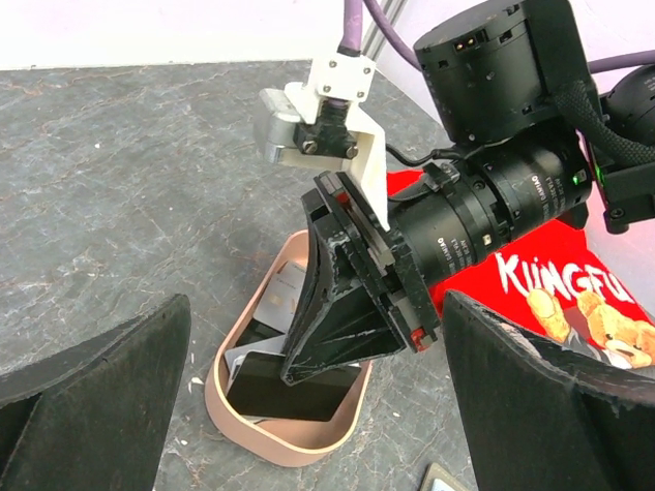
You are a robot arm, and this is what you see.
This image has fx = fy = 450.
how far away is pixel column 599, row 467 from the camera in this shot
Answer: 6.4 centimetres.
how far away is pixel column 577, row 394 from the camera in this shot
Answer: 7.1 centimetres.
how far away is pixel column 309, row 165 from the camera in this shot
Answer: 19.7 centimetres.
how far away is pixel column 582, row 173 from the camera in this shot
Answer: 23.2 centimetres.
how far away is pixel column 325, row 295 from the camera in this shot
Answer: 24.4 centimetres.
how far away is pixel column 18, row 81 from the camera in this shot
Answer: 42.7 centimetres.
